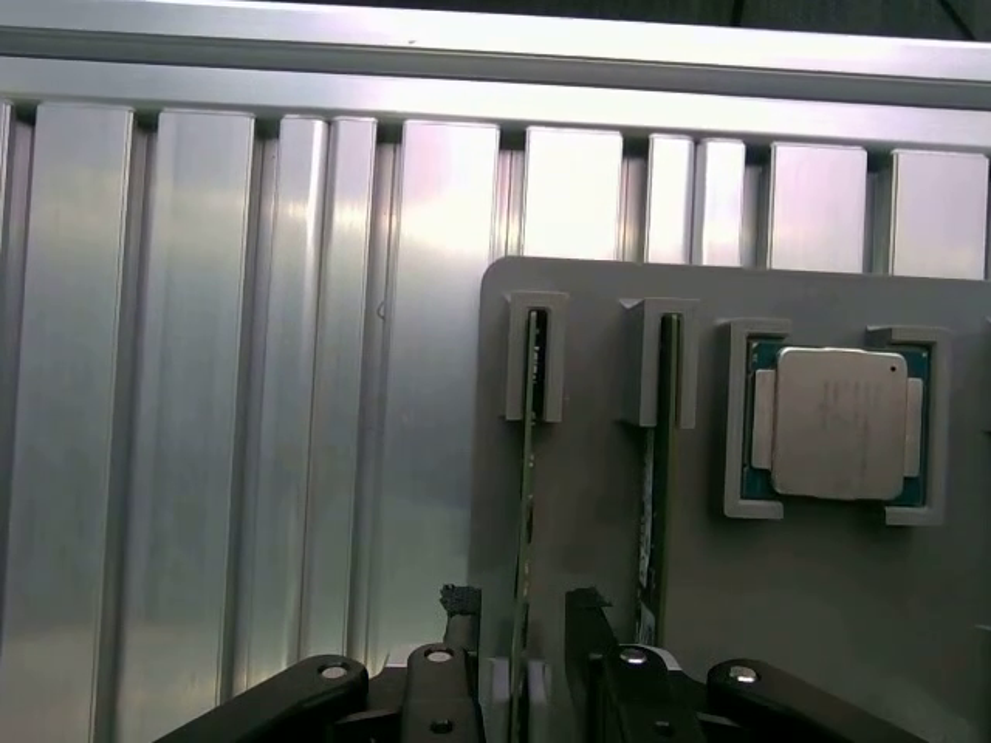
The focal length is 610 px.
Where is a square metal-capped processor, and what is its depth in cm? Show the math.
Pixel: (841, 417)
Edge pixels: (836, 499), (843, 349)
Apparent size = sqrt((843 - 836)^2 + (499 - 349)^2) = 150 px
Actual size ≈ 4.3 cm
Distance = focal length * actual size / apparent size = 610 * 4.3 / 150 = 17.5 cm
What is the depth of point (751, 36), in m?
0.196
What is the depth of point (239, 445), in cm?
19.1
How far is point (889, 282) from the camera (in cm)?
18.9
